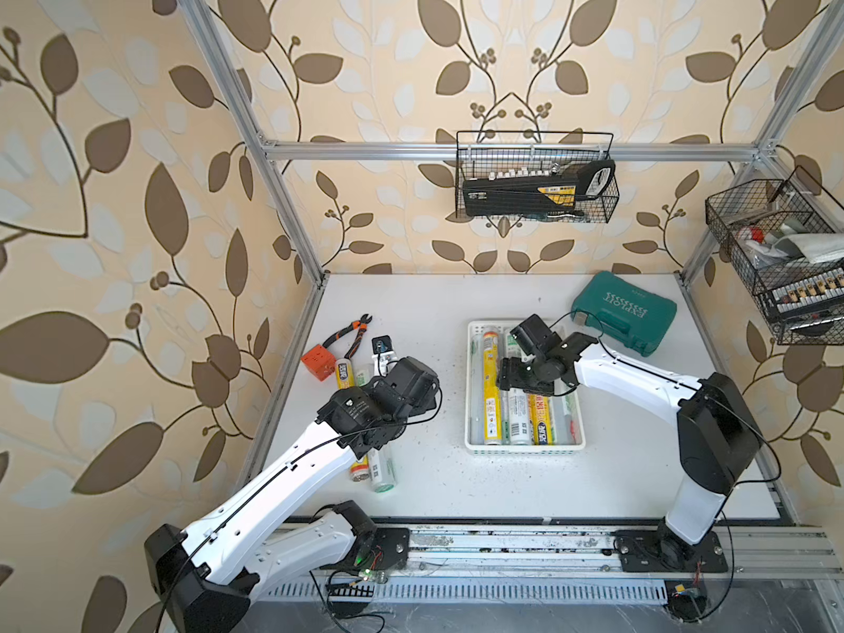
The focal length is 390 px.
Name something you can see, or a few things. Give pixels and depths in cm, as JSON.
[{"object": "yellow red-end wrap roll", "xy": [360, 470], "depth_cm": 82.5}, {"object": "green plastic tool case", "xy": [608, 301], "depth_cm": 109.6}, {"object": "aluminium base rail", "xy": [443, 547], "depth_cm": 76.6}, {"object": "orange red cube", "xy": [318, 361], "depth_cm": 96.9}, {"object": "red black pliers", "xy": [361, 325], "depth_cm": 109.1}]
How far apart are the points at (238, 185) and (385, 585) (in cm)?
89.9
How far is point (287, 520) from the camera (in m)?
0.459
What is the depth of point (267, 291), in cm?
99.4
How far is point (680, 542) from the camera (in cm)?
64.0
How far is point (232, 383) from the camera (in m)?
0.862
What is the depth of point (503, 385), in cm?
80.7
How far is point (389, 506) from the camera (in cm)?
82.3
